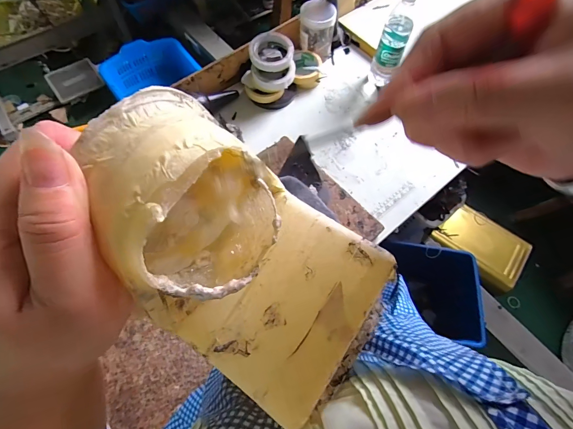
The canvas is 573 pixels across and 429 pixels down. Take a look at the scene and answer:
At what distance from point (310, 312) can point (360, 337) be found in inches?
1.44

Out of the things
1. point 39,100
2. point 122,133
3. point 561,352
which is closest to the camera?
point 122,133

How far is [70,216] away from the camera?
0.345 ft

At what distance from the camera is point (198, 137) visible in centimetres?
12.0

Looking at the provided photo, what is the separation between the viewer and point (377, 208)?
0.682 metres

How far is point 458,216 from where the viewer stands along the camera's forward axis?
120.8cm

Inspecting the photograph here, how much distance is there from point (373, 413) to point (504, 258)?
1229 millimetres

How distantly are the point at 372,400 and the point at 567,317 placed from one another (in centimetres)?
153.8

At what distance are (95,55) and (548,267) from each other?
2.407m

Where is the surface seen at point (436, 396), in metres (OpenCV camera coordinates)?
(0.081, 0.098, 0.173)

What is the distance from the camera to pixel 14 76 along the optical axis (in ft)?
5.218

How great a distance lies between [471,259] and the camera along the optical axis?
0.895 m

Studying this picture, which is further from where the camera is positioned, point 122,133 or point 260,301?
point 260,301

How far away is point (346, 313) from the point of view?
0.160 m

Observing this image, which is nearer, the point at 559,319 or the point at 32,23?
the point at 559,319

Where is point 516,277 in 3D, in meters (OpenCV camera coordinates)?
(0.835, 0.227, 1.152)

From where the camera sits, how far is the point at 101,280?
0.386ft

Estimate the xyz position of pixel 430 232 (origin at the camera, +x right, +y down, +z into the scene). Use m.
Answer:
(0.524, 0.066, 1.146)

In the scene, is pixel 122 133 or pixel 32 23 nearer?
pixel 122 133

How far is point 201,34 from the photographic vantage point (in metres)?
1.534

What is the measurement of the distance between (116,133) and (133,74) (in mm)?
1683

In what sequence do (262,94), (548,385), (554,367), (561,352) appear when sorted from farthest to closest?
(561,352) > (554,367) > (262,94) > (548,385)

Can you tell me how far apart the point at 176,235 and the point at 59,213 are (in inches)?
2.95
